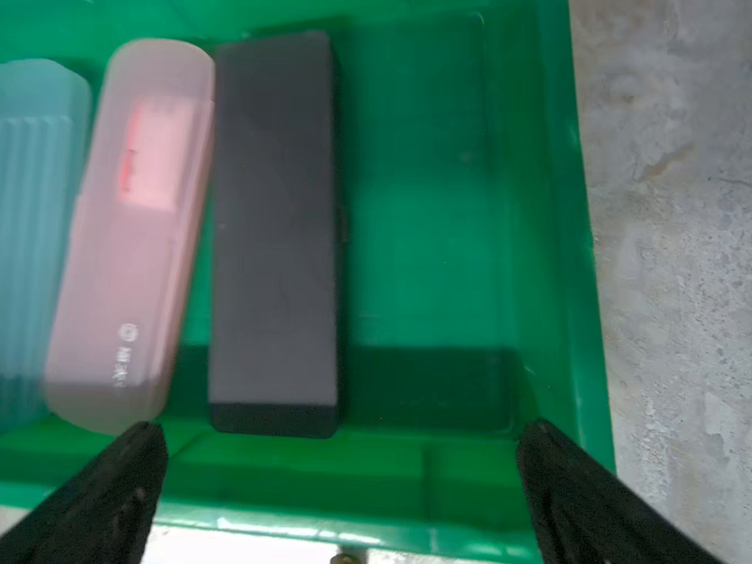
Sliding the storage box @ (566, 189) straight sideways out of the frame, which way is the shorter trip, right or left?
right
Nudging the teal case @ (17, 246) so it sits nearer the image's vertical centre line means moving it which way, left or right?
right
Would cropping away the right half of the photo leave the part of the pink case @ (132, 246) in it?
yes
